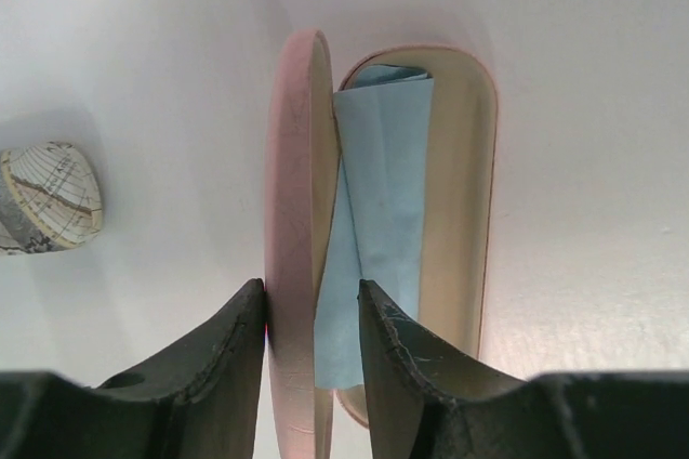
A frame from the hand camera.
Prompt: Should the end effector go left or right so it's aligned with the folded light-blue cloth at (381, 189)?
Response: My answer: right.

Prompt: How far away is the pink case at (294, 189) from the hand's fingertips, in m?
Response: Something like 0.038 m.

Prompt: From the wrist camera, does the grey map-patterned case at (8, 198) show up left or right of the gripper?
Response: Left.

